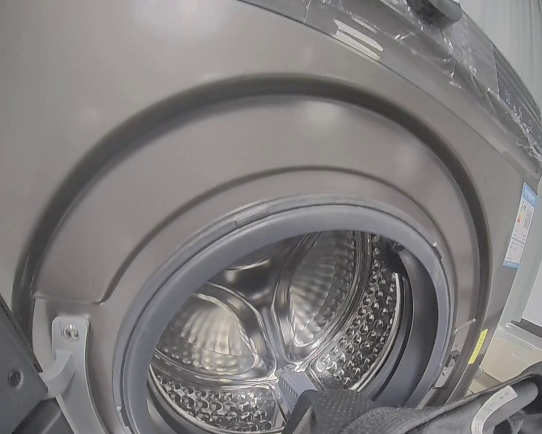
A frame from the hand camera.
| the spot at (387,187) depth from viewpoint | 7.0 inches |
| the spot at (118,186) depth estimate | 5.2 inches |
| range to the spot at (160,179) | 5.4 inches |
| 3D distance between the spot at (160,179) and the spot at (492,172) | 11.2 inches |
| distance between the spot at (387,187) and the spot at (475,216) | 4.7 inches |
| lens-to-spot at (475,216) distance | 8.0 inches |
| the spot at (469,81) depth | 6.5 inches |
